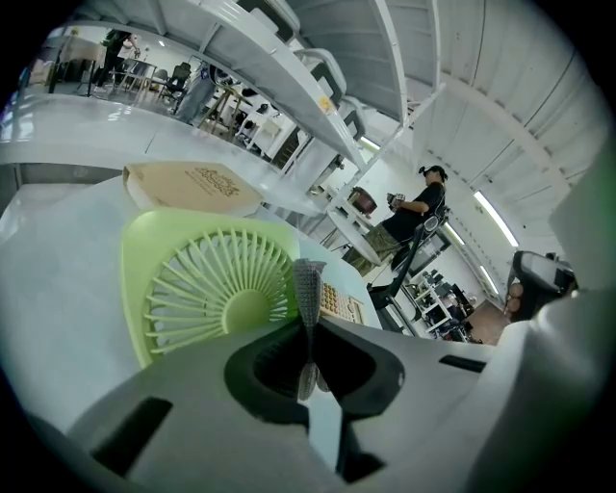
Question: Next, the distance between the green fan @ <207, 289> and the point at <221, 227>. Answer in inches.
Answer: 1.5 inches.

Question: Need depth of the green fan @ <207, 289> from the camera. Answer in inches.
Answer: 2.8 inches.

Question: How far off is the point at <221, 227> from whoever took this picture in inches?
Answer: 3.3 inches.

